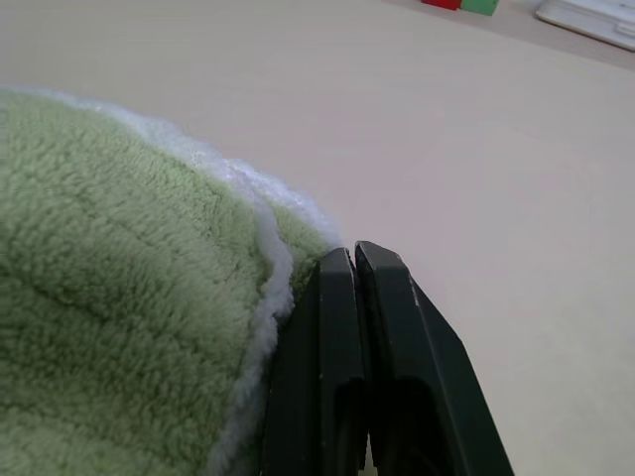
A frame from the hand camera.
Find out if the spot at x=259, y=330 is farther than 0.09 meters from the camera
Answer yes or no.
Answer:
No.
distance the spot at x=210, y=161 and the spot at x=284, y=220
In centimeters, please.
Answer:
2.5
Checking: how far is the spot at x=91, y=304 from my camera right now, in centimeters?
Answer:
6.5
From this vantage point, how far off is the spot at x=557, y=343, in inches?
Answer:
4.2
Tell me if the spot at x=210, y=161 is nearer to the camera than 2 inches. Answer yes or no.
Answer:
No.
